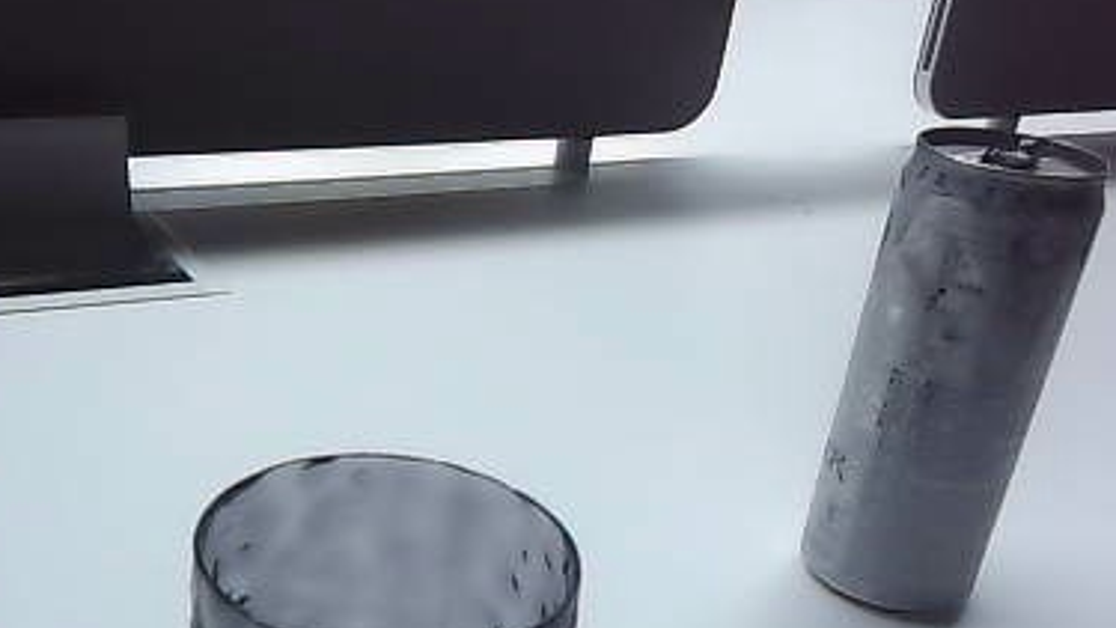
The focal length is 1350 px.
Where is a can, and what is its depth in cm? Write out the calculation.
Position in the image: (998, 206)
Endpoints: (866, 603), (1022, 134)
Span in the image = √((1022 − 866)² + (603 − 134)²) = 494 px
True span ≈ 14.9 cm
Depth = focal length × true span ÷ span in the image = 1350 × 14.9 ÷ 494 = 40.7 cm
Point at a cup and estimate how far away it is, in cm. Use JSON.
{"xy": [382, 599], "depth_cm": 30.7}
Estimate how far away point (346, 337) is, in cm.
60.0
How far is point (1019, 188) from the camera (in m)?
0.37
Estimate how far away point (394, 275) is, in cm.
67.5
